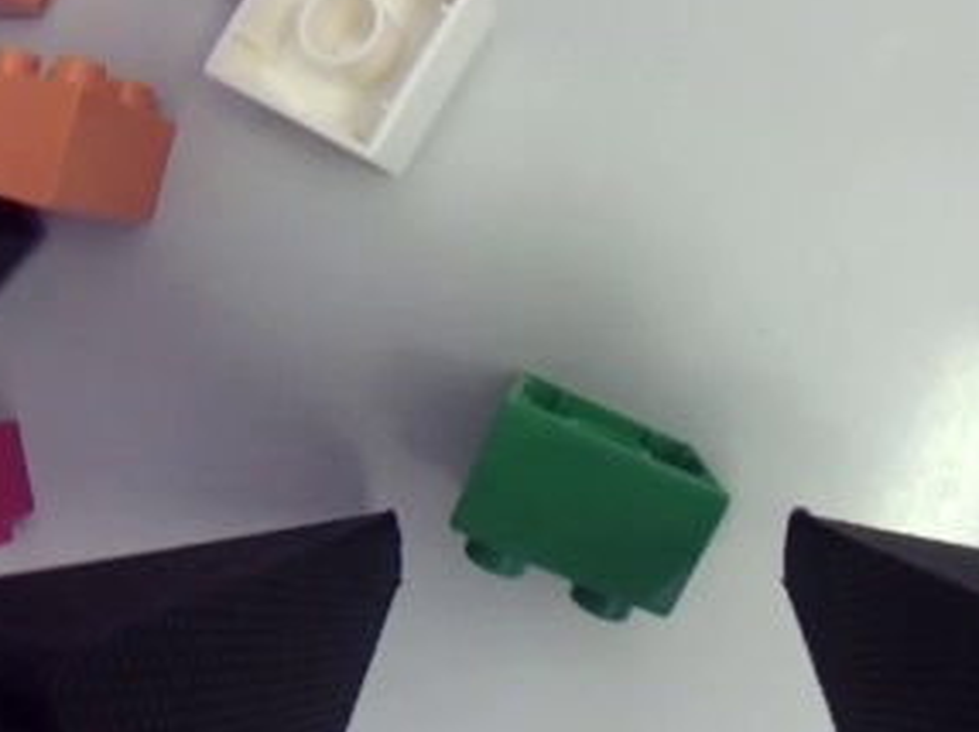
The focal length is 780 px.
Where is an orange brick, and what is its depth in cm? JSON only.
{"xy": [59, 135], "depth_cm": 9.1}
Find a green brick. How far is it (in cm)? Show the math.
Position in the image: (590, 504)
Edges: (476, 457), (698, 556)
Size in pixels = sqrt((698 - 476)**2 + (556 - 457)**2) = 243 px
Real size ~ 3.1 cm
Depth = focal length * real size / size in pixels = 780 * 3.1 / 243 = 10.0 cm
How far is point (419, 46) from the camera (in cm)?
10.6
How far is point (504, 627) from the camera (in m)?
0.13
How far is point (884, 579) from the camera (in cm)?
8.0
